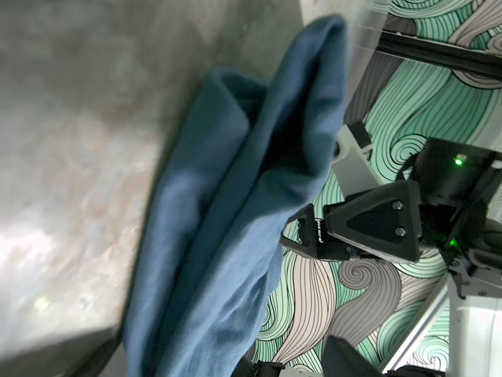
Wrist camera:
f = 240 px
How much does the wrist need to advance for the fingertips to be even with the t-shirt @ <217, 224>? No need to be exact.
1 centimeter
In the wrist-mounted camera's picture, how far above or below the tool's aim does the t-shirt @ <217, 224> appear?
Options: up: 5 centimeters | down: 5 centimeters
up: 5 centimeters
